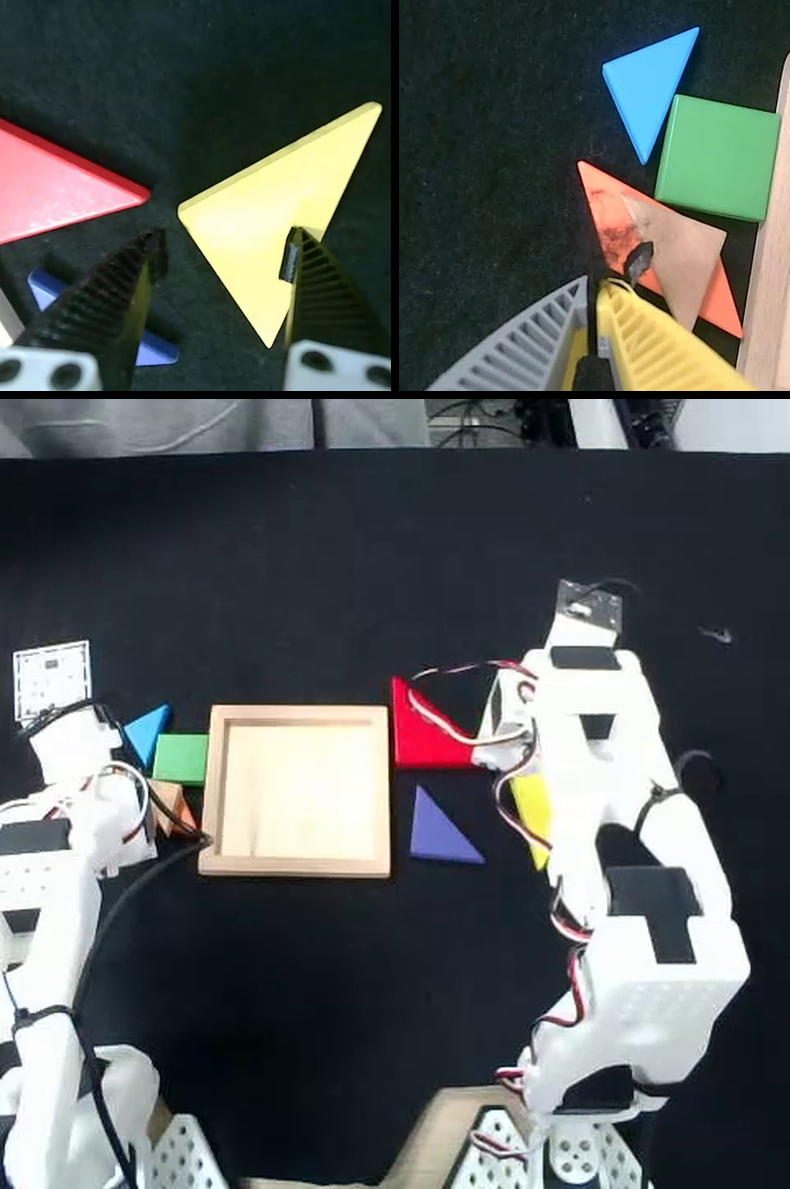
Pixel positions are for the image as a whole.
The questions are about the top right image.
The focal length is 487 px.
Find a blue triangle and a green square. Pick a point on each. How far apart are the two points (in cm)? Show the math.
Blue triangle: at (651, 85), depth ≈ 15.7 cm
Green square: at (718, 156), depth ≈ 15.3 cm
Offset across the image ≈ 3.1 cm
Depth offset = 15.7 − 15.3 = 0.4 cm
Distance = √(offset across the image² + depth offset²) = √(3.1² + 0.4²) = 3.1 cm
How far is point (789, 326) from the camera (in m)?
0.154
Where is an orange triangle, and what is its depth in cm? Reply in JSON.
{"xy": [606, 216], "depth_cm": 15.0}
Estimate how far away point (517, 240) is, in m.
0.154
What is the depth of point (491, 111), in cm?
15.7
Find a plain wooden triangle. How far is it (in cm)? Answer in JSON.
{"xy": [681, 255], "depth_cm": 14.3}
